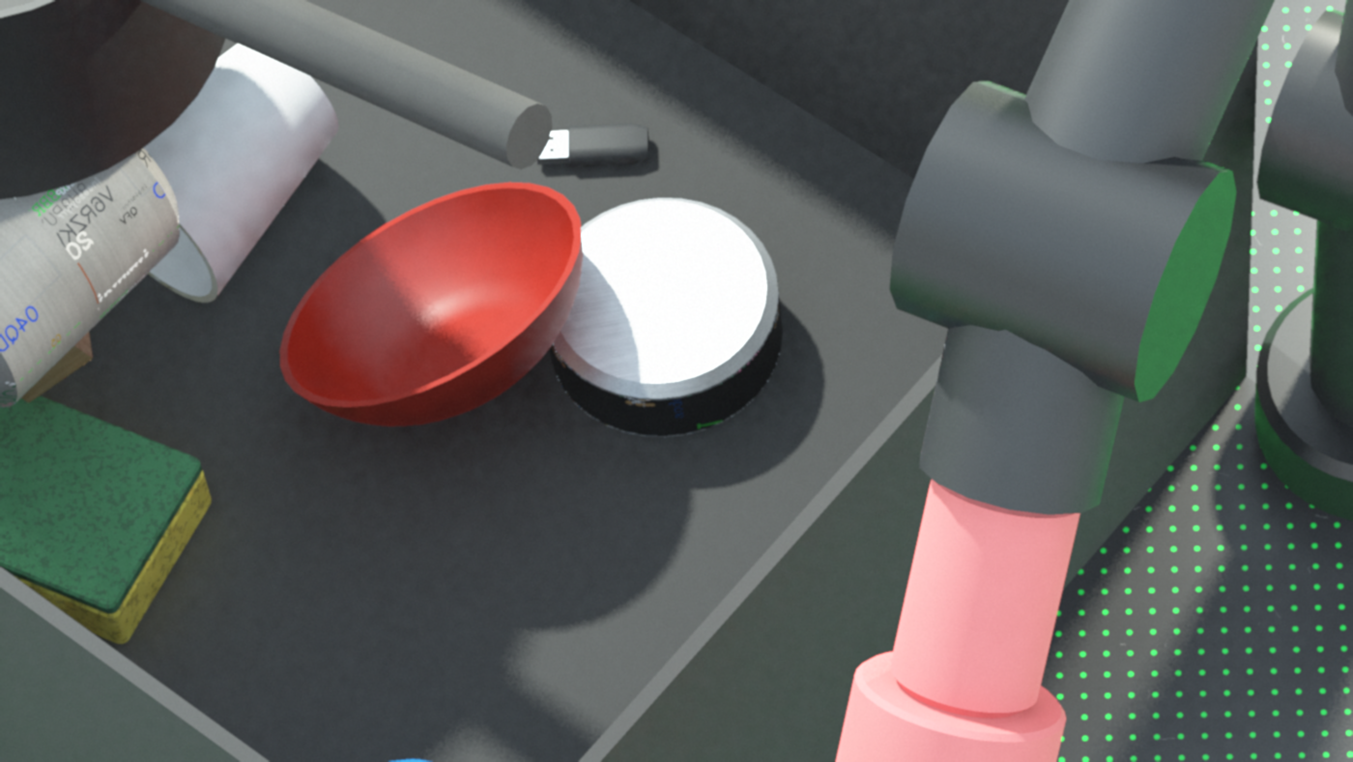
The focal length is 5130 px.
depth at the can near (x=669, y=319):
183 cm
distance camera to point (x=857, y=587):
164 cm
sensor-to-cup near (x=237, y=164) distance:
185 cm
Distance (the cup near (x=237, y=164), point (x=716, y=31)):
19 cm
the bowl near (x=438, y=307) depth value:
187 cm
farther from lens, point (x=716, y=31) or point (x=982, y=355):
point (x=716, y=31)
